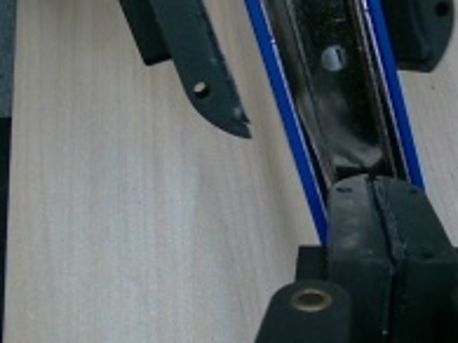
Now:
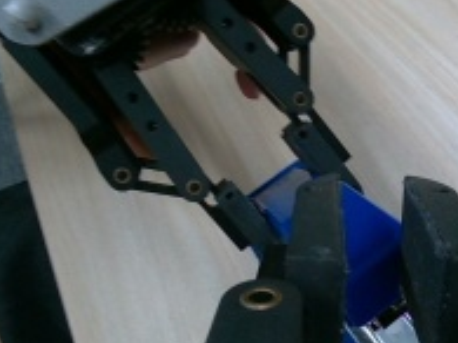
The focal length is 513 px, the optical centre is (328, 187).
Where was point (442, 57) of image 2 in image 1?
out of view
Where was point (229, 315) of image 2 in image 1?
on the gripper
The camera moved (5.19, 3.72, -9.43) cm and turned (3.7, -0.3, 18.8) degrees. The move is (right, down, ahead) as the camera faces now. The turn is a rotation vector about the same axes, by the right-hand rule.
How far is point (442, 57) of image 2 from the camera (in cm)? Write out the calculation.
Match in image 1: out of view, so can't triangulate
Estimated depth ≈ 27.3 cm
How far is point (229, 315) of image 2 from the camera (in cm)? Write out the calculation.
Match in image 1: it moves with the camera, so can't triangulate
Estimated depth ≈ 6.6 cm
